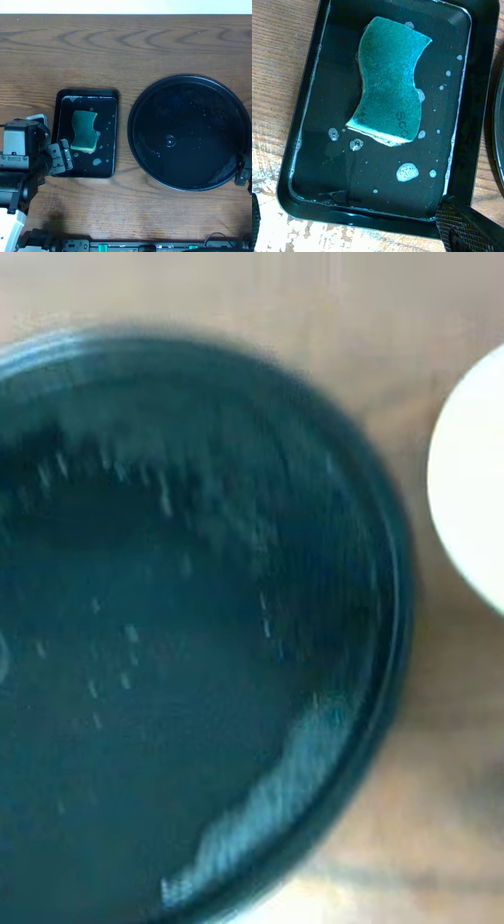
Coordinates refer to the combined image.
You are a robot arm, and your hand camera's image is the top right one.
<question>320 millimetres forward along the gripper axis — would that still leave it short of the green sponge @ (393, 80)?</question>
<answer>no</answer>
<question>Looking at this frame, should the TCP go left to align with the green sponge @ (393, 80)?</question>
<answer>no</answer>
